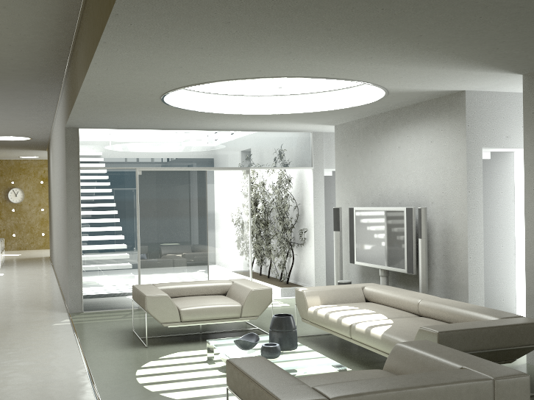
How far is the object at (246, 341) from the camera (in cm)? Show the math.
Edge pixels: (237, 346), (258, 335)
Real size: about 21.9 cm
Apparent size = sqrt((258 - 237)^2 + (346 - 335)^2) = 24 px
Focal length: about 650 px
Distance from the camera = focal length * real size / apparent size = 650 * 21.9 / 24 = 593.1 cm
